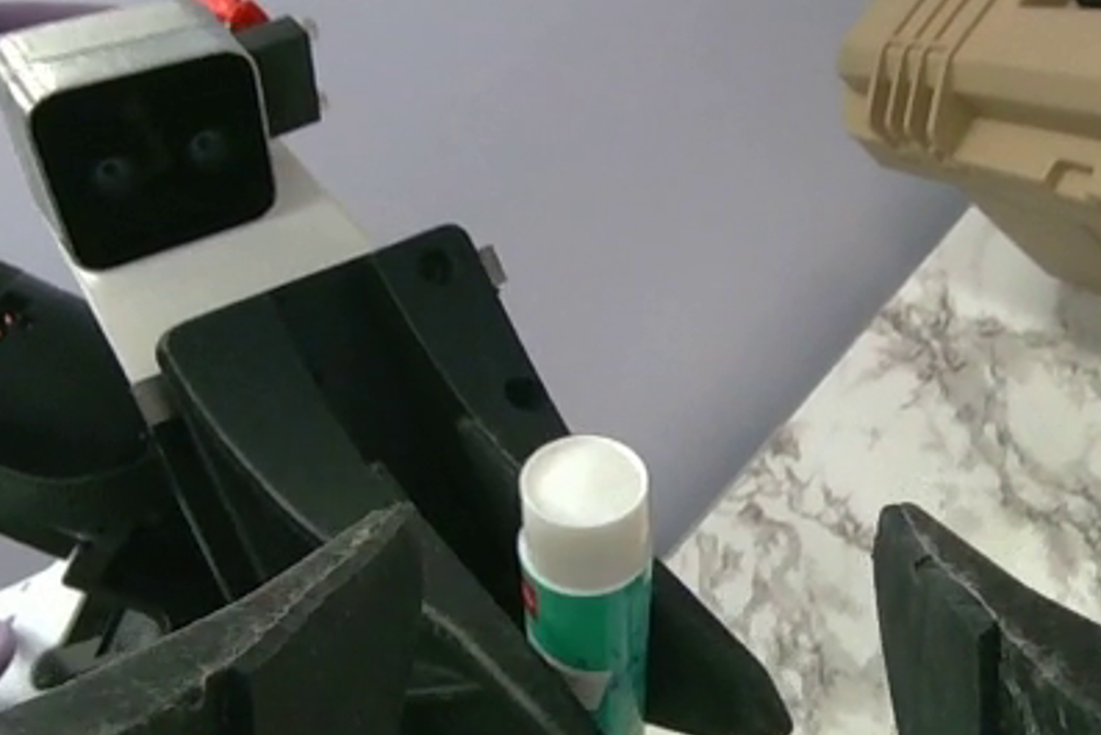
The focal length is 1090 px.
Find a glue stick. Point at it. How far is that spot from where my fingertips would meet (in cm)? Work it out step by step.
Where the fingertips would meet: at (645, 528), depth ≈ 14.9 cm
Glue stick: at (583, 486), depth ≈ 15.1 cm
Ahead = object depth - fingertip depth = 15.1 - 14.9 = 0.2 cm
Right of the fingertips ≈ -0.9 cm
Down from the fingertips ≈ -0.5 cm
Total distance = sqrt(ahead^2 + right^2 + down^2) = sqrt(0.2^2 + (-0.9)^2 + (-0.5)^2) = 1.0 cm
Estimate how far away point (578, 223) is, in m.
0.753
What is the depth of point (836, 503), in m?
0.720
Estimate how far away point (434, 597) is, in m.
0.174
